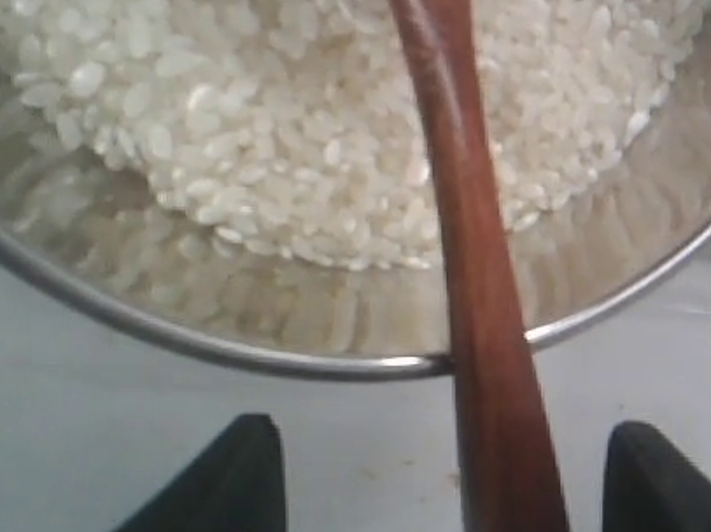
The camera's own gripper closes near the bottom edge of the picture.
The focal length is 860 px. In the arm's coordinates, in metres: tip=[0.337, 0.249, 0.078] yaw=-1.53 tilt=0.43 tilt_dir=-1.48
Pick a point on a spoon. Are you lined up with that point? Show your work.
Spoon: at (477, 345)
Going straight down, the gripper lands at: (446, 515)
Offset right in the picture ≈ 0.000 m
Offset up in the picture ≈ 0.028 m
Picture right, in the arm's axes = (cos(yaw), sin(yaw)) = (cos(-1.53), sin(-1.53)) = (0.041, -0.999)
Picture up, in the arm's axes = (-sin(yaw), cos(yaw)) = (0.999, 0.041)
Move = offset right × picture right + offset up × picture up = 0.000 × (0.041, -0.999) + 0.028 × (0.999, 0.041) = (0.028, 0.001) m
Goal = tip + move = (0.337, 0.249) + (0.028, 0.001) = (0.365, 0.250) m
Length of the move = √(0.028² + 0.001²) = 0.028 m
Lined up (within 0.02 m)? 0.028 ≥ 0.02, so no
